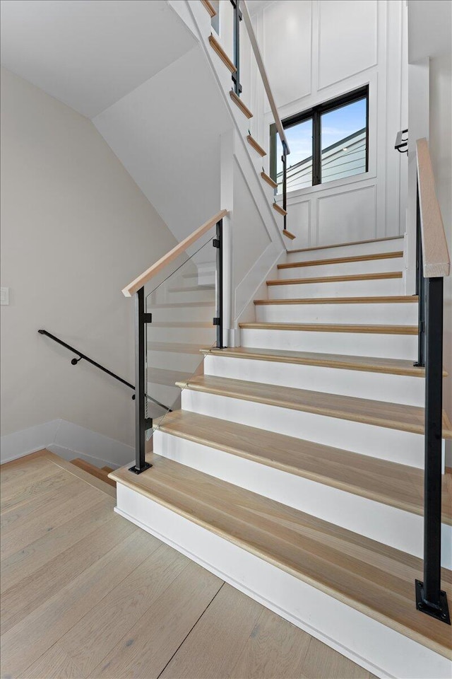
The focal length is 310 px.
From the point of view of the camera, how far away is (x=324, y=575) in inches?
37.9

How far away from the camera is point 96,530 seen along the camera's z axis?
4.62ft

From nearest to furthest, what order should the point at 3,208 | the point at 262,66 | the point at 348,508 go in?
the point at 348,508 < the point at 3,208 < the point at 262,66

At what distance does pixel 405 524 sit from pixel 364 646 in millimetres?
357

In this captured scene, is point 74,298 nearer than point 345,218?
Yes

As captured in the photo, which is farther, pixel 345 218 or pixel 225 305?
pixel 345 218

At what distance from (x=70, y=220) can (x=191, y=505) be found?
235 centimetres

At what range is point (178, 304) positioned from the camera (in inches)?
73.0

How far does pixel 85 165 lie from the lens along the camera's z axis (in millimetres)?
2666

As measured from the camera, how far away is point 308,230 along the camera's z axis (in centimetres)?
389

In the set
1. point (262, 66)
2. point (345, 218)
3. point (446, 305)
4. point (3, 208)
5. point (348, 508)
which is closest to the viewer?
point (348, 508)

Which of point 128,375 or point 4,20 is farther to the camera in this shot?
point 128,375

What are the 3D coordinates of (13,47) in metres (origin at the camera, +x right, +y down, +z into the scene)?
(-1.35, -1.85, 2.00)

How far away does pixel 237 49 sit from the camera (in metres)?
2.36

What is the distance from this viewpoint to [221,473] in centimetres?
147

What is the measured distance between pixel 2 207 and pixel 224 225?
1.51 m

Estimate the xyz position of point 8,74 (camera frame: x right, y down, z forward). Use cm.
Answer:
(-150, -182, 216)

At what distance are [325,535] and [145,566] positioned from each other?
70 cm

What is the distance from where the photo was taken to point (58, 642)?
956 mm

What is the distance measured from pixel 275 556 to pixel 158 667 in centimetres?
44

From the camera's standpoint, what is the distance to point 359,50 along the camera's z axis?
3.45m

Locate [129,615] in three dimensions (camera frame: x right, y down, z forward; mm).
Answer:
(-314, 899, 1025)

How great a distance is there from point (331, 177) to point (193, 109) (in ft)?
7.21
